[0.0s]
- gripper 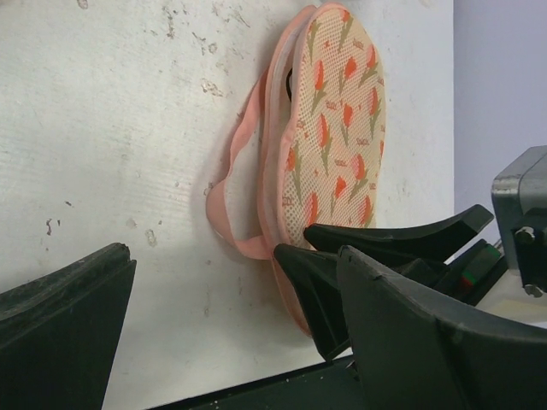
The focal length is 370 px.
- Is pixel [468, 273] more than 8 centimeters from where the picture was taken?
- yes
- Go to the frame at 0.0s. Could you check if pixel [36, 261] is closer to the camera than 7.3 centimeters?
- no
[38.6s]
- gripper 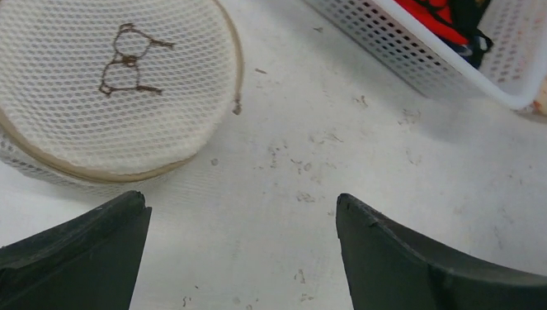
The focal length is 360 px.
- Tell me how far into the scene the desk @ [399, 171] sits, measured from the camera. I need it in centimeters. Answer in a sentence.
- The depth is 42.2 centimeters.
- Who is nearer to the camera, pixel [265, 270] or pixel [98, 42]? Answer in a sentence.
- Pixel [98, 42] is closer to the camera.
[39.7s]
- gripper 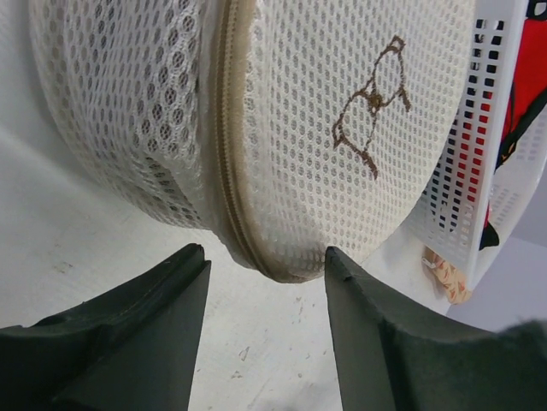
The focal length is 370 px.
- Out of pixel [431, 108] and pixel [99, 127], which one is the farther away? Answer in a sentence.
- Pixel [431, 108] is further.
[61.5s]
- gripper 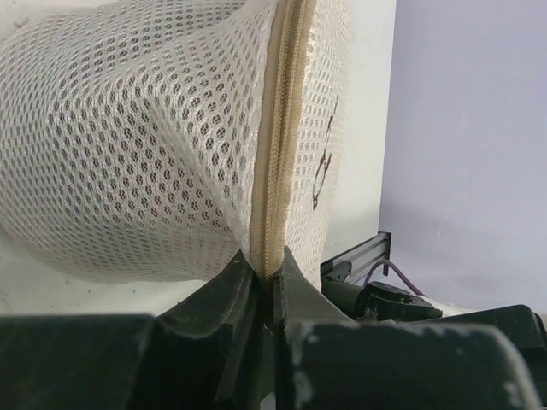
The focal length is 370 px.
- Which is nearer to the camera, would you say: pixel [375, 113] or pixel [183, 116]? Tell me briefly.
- Looks like pixel [183, 116].
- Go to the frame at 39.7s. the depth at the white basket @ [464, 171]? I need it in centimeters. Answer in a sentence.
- The depth is 34.5 centimeters.
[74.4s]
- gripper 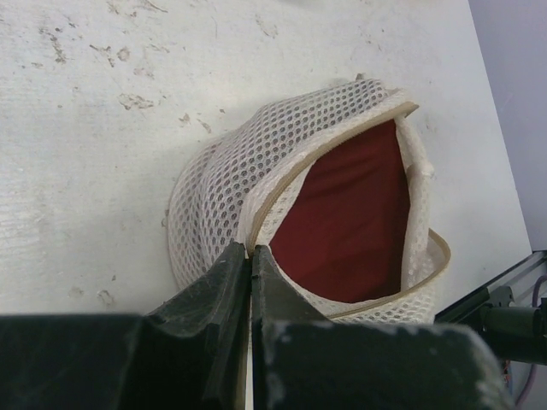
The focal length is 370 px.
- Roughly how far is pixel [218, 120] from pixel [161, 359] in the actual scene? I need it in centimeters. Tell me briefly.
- Just about 24.6 centimeters.
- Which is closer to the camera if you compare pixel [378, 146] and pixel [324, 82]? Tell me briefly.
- Should be pixel [378, 146].
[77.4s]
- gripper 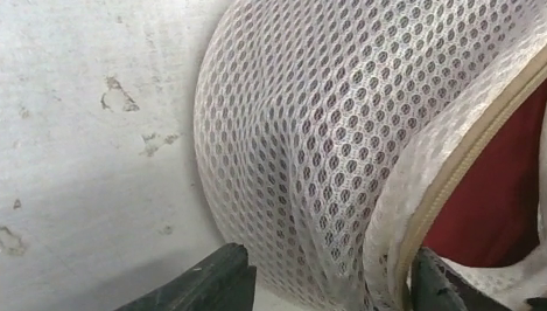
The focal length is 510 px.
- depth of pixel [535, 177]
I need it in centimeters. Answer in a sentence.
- That's 20.4 centimeters.
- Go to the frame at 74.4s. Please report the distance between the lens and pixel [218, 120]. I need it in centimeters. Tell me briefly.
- Roughly 27.4 centimeters from the viewpoint.
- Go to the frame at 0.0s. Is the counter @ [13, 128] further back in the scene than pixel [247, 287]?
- no
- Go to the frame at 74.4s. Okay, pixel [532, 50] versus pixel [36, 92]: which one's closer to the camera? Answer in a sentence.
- Pixel [36, 92] is in front.
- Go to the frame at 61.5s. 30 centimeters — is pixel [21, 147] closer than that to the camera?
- yes
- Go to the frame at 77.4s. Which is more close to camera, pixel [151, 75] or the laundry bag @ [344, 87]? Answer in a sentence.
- The laundry bag @ [344, 87] sits closer.
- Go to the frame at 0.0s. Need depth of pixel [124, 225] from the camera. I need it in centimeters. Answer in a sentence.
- Pixel [124, 225] sits about 22.0 centimeters away.
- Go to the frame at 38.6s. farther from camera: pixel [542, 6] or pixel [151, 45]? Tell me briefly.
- Farther: pixel [542, 6]
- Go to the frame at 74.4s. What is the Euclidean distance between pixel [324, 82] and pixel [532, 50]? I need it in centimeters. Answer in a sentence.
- My estimate is 49.8 centimeters.
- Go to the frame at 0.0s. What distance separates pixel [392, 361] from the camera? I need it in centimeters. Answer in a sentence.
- It's about 9.2 centimeters away.
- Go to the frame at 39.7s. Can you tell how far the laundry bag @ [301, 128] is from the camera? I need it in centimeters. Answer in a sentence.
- That's 12.4 centimeters.
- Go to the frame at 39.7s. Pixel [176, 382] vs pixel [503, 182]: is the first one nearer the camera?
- yes
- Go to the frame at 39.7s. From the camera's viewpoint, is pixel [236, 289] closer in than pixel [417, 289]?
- yes
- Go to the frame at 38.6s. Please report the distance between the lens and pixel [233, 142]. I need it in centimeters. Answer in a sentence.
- It's about 35.6 centimeters away.
